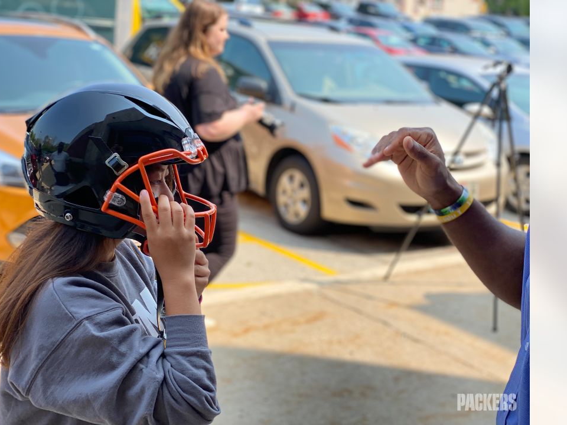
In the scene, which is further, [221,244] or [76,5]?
[76,5]

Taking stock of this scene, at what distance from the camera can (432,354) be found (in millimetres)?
4578

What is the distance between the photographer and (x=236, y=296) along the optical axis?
5292 mm

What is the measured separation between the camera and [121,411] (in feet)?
4.52

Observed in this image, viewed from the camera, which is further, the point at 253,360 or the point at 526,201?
the point at 526,201

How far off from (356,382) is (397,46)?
13791 millimetres

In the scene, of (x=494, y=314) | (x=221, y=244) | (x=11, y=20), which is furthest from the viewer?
(x=11, y=20)

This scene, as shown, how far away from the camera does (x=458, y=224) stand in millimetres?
2053

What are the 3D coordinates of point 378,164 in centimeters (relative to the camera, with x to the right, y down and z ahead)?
(78, -39, 639)

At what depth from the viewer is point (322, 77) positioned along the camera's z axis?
7.50 metres

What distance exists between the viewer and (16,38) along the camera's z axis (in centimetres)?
561

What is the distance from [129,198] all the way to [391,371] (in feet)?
10.2

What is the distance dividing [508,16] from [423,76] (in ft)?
97.1

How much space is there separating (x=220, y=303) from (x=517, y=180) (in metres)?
2.03

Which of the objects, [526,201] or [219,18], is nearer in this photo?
[219,18]

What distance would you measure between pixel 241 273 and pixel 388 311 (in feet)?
4.12

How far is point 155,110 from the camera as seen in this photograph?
1.54 m

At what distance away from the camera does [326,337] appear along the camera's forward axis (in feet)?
15.5

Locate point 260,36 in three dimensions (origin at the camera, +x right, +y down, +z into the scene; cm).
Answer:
(-22, -171, 760)

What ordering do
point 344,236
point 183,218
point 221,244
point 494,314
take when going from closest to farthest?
point 183,218, point 221,244, point 494,314, point 344,236

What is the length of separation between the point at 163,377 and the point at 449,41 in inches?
671

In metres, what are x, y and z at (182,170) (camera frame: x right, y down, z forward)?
(-0.45, -0.19, 3.47)

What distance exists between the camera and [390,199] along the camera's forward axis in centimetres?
650
